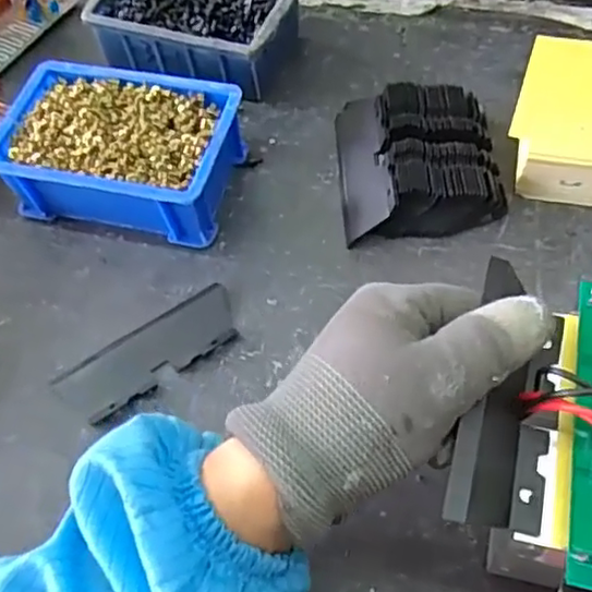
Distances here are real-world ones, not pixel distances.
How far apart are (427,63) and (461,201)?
15.7 cm

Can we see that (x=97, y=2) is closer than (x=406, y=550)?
No

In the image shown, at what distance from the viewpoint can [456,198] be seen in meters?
0.415

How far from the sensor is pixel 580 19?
532 mm

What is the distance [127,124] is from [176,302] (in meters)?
0.121

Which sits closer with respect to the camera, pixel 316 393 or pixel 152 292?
pixel 316 393

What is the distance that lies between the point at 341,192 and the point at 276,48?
0.135 meters

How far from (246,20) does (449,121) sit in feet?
0.568

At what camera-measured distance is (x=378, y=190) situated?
426 mm

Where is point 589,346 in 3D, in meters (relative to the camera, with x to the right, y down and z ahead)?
(0.123, 0.021, 0.279)

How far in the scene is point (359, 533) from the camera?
1.116 ft

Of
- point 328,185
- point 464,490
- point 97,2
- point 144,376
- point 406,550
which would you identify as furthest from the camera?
point 97,2

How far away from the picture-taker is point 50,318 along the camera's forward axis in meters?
0.427

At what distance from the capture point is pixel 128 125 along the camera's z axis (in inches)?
17.21

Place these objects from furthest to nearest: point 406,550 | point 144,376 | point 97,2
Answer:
1. point 97,2
2. point 144,376
3. point 406,550

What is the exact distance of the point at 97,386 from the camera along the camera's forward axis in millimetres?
393

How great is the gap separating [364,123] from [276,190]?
8.0 centimetres

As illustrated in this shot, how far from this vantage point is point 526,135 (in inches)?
16.39

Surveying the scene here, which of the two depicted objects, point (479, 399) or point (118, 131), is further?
point (118, 131)

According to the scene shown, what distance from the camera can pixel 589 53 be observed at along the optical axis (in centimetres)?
44.2

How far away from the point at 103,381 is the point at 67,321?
0.054 meters

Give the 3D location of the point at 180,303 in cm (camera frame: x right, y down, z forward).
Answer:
(-7.2, 0.5, 42.2)

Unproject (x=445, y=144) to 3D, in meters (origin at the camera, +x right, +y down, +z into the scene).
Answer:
(0.097, -0.099, 0.433)
